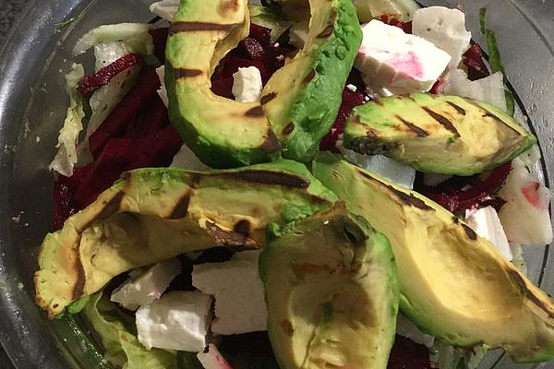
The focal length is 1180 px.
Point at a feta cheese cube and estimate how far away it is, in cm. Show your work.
Position in the image: (398, 60)
Opposite edges: (359, 50), (441, 73)
Size in pixels = sqrt((441 - 359)^2 + (73 - 50)^2) = 85 px
True size: about 3.0 cm
Depth = focal length * true size / size in pixels = 1180 * 3.0 / 85 = 41.6 cm
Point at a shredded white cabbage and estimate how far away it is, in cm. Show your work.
Position in the image: (70, 125)
Opposite edges: (63, 174), (78, 64)
Size in pixels = sqrt((78 - 63)^2 + (174 - 64)^2) = 111 px
True size: about 4.1 cm
Depth = focal length * true size / size in pixels = 1180 * 4.1 / 111 = 43.6 cm
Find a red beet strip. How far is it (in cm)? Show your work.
Position in the image: (125, 112)
Opposite edges: (90, 151), (156, 74)
Size in pixels = sqrt((156 - 90)^2 + (151 - 74)^2) = 101 px
True size: about 3.8 cm
Depth = focal length * true size / size in pixels = 1180 * 3.8 / 101 = 44.4 cm
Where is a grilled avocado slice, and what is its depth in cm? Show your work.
Position in the image: (168, 222)
Opposite edges: (35, 275), (312, 178)
Size in pixels = sqrt((312 - 35)^2 + (275 - 178)^2) = 293 px
True size: about 9.0 cm
Depth = focal length * true size / size in pixels = 1180 * 9.0 / 293 = 36.2 cm
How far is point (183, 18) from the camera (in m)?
0.37
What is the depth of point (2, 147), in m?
0.43
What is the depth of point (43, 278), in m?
0.37
